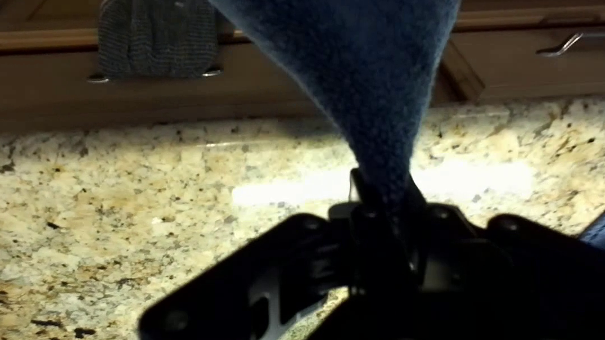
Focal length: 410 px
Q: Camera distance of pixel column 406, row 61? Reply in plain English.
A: The z-distance from the camera to pixel column 406, row 61 is 15.1 centimeters.
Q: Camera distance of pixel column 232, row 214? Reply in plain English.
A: The z-distance from the camera to pixel column 232, row 214 is 36.8 centimeters.
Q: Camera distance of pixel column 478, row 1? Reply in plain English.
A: The z-distance from the camera to pixel column 478, row 1 is 53.7 centimeters.
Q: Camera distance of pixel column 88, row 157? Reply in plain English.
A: The z-distance from the camera to pixel column 88, row 157 is 31.0 centimeters.
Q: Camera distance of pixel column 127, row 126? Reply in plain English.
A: The z-distance from the camera to pixel column 127, row 126 is 31.7 centimeters.
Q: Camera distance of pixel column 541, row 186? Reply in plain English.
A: The z-distance from the camera to pixel column 541, row 186 is 38.4 centimeters.
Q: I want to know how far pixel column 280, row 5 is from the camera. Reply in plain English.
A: The estimated depth of pixel column 280, row 5 from the camera is 15.2 centimeters.
